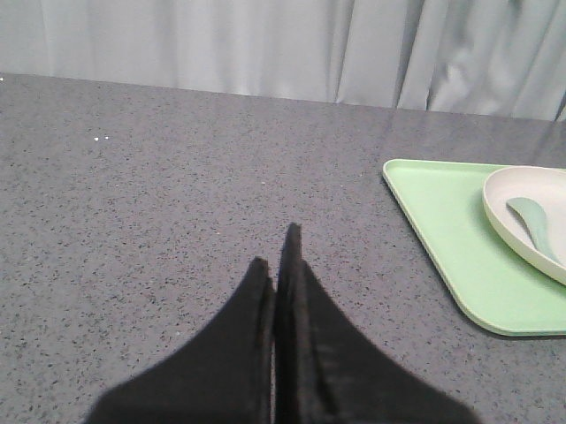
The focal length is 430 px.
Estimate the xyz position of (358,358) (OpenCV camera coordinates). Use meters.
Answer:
(0.013, 0.028, 0.073)

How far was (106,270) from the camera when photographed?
35.1cm

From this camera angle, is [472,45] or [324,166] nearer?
[324,166]

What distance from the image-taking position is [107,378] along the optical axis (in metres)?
0.277

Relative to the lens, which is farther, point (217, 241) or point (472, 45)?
point (472, 45)

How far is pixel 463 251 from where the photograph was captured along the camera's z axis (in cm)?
43.3

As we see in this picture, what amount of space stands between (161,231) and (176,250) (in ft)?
0.094

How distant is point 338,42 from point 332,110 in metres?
0.103

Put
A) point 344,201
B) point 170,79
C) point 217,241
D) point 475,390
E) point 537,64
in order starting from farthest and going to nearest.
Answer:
point 537,64 > point 170,79 > point 344,201 > point 217,241 > point 475,390

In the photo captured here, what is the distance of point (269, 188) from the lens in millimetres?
481

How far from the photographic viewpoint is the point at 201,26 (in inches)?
25.12

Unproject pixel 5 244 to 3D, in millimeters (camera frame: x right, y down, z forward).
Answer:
(-228, 43, 359)

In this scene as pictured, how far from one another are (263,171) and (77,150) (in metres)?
0.211

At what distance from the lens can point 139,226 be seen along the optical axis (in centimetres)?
40.1

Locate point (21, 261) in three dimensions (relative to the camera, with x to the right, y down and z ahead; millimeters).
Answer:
(-208, 55, 347)

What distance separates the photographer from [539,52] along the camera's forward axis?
0.718 m

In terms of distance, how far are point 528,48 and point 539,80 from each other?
0.072m

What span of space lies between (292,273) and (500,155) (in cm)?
62.4

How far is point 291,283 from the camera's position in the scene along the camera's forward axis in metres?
0.105

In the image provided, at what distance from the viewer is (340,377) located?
0.217 ft

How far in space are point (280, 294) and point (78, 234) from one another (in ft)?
1.050

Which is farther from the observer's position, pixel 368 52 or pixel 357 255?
pixel 368 52

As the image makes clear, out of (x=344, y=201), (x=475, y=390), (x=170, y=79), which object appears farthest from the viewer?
(x=170, y=79)
